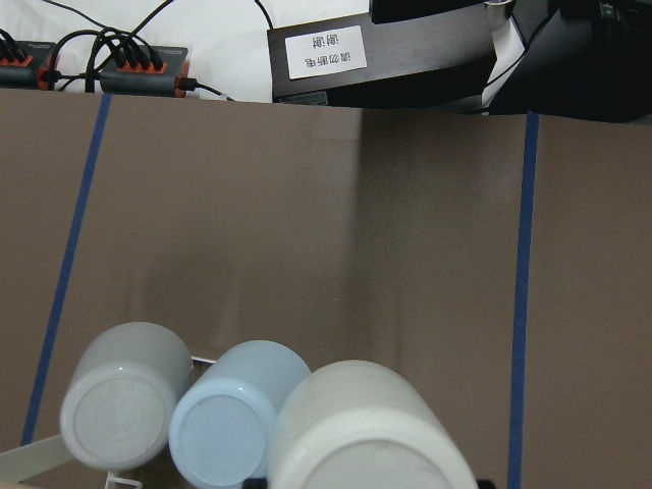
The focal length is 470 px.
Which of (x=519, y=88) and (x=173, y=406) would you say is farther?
(x=519, y=88)

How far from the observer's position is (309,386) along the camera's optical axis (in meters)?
0.190

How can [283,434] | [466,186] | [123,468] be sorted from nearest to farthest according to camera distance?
[283,434] → [123,468] → [466,186]

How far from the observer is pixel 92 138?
1.487 feet

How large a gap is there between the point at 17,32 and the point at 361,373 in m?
0.684

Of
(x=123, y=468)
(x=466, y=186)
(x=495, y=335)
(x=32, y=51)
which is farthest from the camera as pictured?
(x=32, y=51)

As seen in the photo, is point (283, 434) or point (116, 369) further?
point (116, 369)

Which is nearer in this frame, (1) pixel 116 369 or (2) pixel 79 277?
(1) pixel 116 369

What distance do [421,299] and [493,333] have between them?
0.208 feet

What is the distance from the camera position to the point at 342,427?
0.151m

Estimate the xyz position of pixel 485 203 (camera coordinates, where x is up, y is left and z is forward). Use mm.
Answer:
(34, -136, 404)

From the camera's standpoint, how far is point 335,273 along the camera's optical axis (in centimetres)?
40.4

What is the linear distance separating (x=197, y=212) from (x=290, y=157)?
3.89 inches

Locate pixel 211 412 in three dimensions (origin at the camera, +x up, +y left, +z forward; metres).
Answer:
(-0.085, 0.058, 0.236)

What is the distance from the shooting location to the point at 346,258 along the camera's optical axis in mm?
406

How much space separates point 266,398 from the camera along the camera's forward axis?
0.777 ft

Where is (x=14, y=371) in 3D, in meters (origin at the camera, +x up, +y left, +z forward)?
(-0.113, 0.275, 0.413)

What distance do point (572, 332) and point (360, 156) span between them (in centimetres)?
22.9

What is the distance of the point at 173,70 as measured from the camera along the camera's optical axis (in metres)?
0.548

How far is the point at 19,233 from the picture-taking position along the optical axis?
17.30 inches

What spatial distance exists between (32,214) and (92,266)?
0.083 metres

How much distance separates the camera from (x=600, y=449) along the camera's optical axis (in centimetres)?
35.7

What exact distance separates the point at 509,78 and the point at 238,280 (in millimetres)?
348
